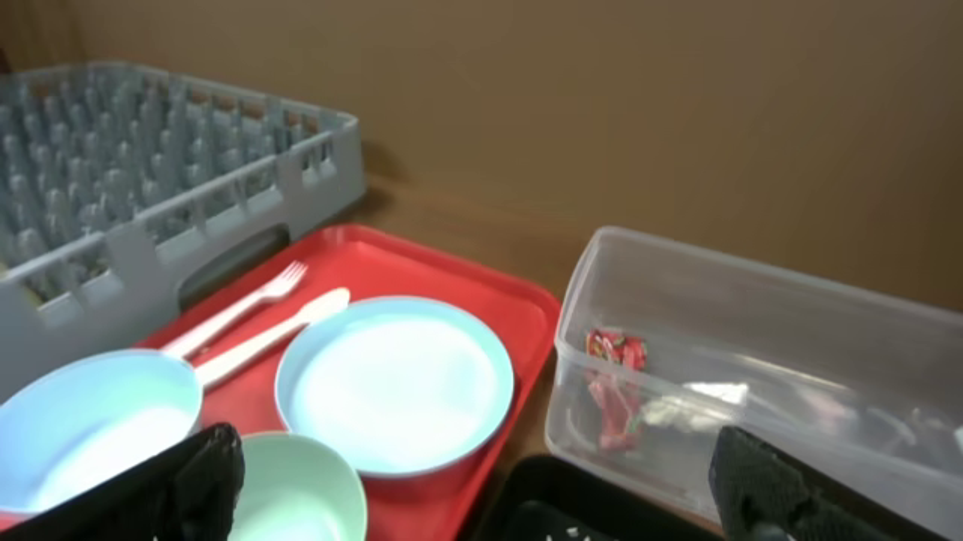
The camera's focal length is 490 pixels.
Q: Sideways, where's the blue plate at (396, 380) compared to the fingertips? Use a full sentence.
A: The lateral offset of the blue plate at (396, 380) from the gripper fingertips is 6.7 centimetres left.
Q: Along the line the hand is pointing, how far ahead of the fingertips does the blue plate at (396, 380) lie? Use a full sentence.
A: Measured along the approach axis, the fingertips are short of the blue plate at (396, 380) by 25.3 centimetres.
